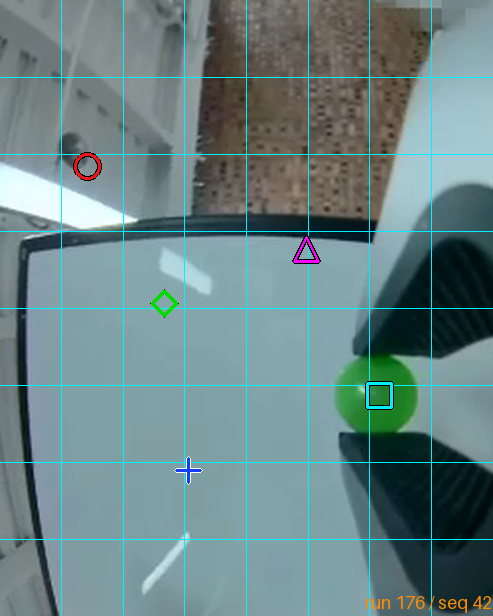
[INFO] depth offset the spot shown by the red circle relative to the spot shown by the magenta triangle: 174.6 cm
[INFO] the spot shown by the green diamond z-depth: 29.7 cm
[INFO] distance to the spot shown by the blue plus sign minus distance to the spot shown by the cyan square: 17.1 cm
